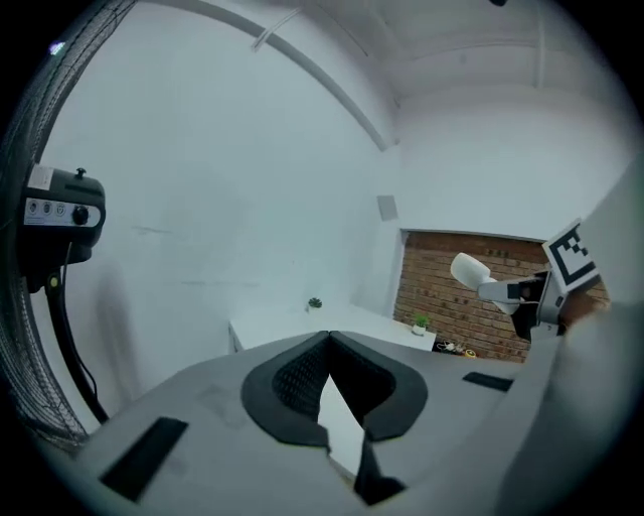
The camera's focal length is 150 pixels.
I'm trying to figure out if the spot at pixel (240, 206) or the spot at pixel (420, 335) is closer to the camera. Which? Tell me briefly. Should be the spot at pixel (240, 206).
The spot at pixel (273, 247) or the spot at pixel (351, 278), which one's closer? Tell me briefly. The spot at pixel (273, 247).
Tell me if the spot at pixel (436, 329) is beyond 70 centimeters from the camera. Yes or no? Yes
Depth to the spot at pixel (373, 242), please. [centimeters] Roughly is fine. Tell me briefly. 118 centimeters, roughly.
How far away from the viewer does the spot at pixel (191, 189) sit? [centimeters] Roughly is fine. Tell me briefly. Around 37 centimeters.
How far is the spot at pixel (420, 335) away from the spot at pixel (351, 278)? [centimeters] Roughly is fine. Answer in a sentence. I get 54 centimeters.
